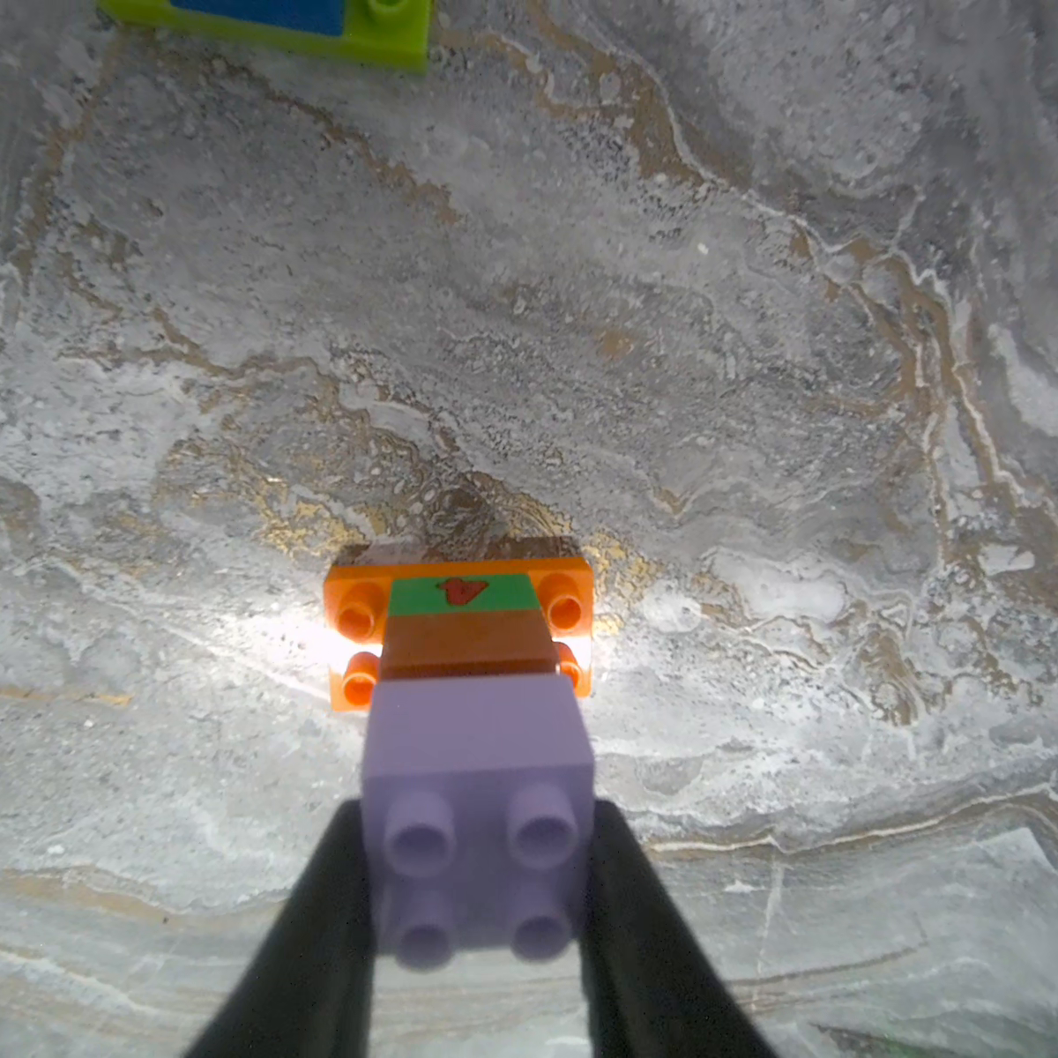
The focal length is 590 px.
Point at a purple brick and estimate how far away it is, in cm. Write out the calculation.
Position in the image: (480, 765)
Endpoints: (363, 826), (592, 816)
Size in pixels = sqrt((592 - 363)^2 + (826 - 816)^2) = 229 px
Physical size ≈ 3.0 cm
Depth = focal length * physical size / size in pixels = 590 * 3.0 / 229 = 7.7 cm
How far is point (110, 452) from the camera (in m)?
0.13
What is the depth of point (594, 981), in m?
0.08
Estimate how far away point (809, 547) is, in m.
0.15
